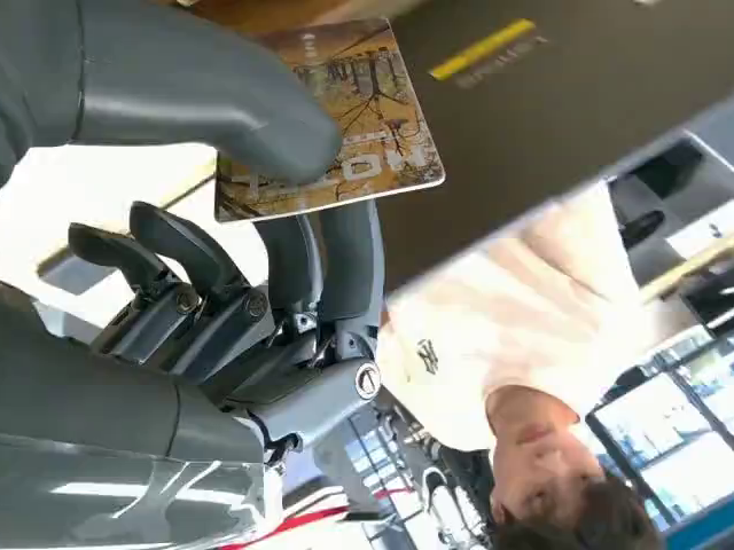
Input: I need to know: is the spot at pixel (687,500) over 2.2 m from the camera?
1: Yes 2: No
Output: 1
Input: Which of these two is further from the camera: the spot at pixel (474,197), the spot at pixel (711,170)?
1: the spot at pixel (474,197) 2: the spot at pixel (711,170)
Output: 2
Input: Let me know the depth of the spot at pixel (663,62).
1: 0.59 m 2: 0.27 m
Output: 2
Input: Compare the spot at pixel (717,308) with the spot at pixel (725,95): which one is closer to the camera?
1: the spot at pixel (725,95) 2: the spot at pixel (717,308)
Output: 1
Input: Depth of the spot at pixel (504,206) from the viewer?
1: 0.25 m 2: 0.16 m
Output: 1
